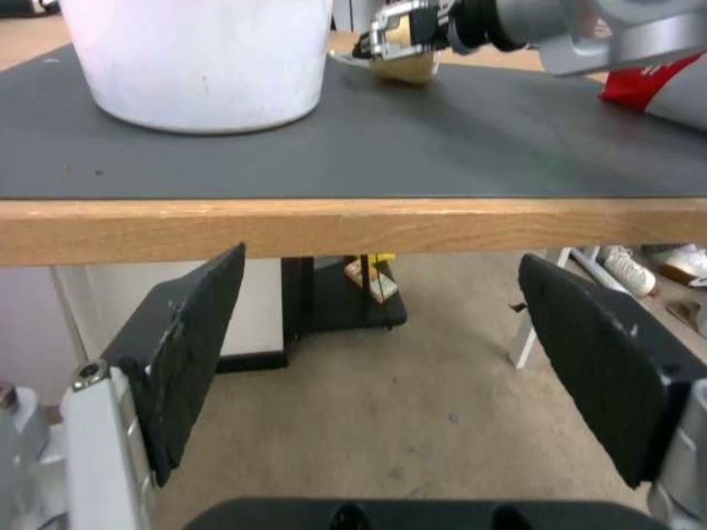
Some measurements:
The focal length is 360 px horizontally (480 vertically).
Question: Estimate how far from the lens the spot at pixel 368,307 is.
[a] 0.32 m [b] 0.16 m [c] 0.65 m [d] 1.31 m
Answer: [d] 1.31 m

Question: Which one's nearer, the spot at pixel 470,341 or the spot at pixel 627,266?
[a] the spot at pixel 470,341 [b] the spot at pixel 627,266
Answer: [a] the spot at pixel 470,341

Question: How far is the spot at pixel 368,307 from the spot at pixel 333,341?
[a] 0.10 m [b] 0.17 m
Answer: [b] 0.17 m

Question: Pick the farther one: the spot at pixel 54,122 or the spot at pixel 569,435.
[a] the spot at pixel 569,435 [b] the spot at pixel 54,122
Answer: [a] the spot at pixel 569,435

Question: Relative to the spot at pixel 507,59, how far back does the spot at pixel 333,341 sit?
[a] 0.12 m [b] 0.26 m [c] 1.24 m [d] 0.57 m
Answer: [d] 0.57 m

Question: how far is the spot at pixel 507,59 from the spot at pixel 627,266 in real life
[a] 6.23 m [b] 0.64 m [c] 2.92 m [d] 1.37 m
Answer: [d] 1.37 m

